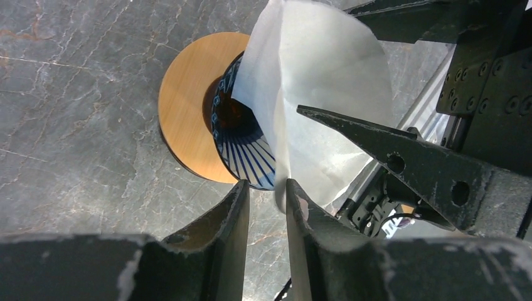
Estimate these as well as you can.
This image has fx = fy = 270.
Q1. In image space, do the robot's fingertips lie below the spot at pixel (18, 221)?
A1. no

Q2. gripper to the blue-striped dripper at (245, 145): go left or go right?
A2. left

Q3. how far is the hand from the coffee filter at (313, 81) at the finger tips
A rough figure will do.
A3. 6 centimeters

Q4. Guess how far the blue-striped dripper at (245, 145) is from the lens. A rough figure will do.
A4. 21 centimeters

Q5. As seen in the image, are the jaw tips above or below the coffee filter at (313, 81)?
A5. below

